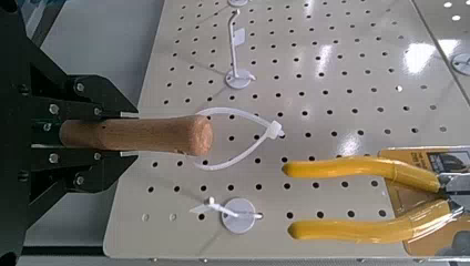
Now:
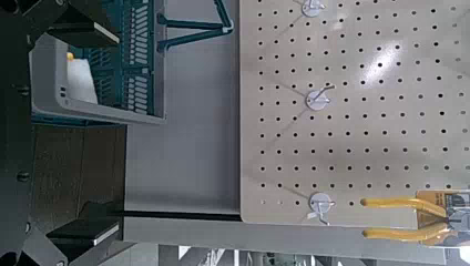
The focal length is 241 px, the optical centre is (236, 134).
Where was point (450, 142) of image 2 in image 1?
[419, 121]
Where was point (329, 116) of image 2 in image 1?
[255, 96]
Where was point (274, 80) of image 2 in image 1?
[189, 60]
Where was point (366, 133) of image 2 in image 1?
[305, 114]
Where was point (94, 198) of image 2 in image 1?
out of view
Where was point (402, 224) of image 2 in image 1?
[379, 250]
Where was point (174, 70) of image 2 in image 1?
[81, 65]
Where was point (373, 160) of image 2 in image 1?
[317, 147]
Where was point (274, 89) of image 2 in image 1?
[187, 69]
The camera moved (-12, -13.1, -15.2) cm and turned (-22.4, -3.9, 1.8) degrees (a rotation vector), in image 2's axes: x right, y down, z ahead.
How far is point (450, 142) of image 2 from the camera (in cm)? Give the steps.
Same point in image 1: (419, 121)
Lens distortion: small
Without the rotation = (419, 121) rotated by (22.4, 3.9, -1.8) degrees = (468, 7)
Parallax in y = 7 - 142 = -135 px
Pixels from centre = 7 - 134 = -127 px
Depth = (focal length · move down - pixels from centre · move ahead) / parallax = (241 · (-13.1) - (-127) · (-15.2)) / (-135) = (-3157.1 - 1930.4) / (-135) = -5087.5 / (-135) = 37.7 cm
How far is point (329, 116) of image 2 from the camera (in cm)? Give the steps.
Same point in image 1: (255, 96)
Lens distortion: small
Without the rotation = (255, 96) rotated by (22.4, 3.9, -1.8) degrees = (273, -15)
Parallax in y = -15 - 116 = -131 px
Pixels from centre = -15 - 134 = -149 px
Depth = (focal length · move down - pixels from centre · move ahead) / parallax = (241 · (-13.1) - (-149) · (-15.2)) / (-131) = (-3157.1 - 2264.8) / (-131) = -5421.9 / (-131) = 41.4 cm
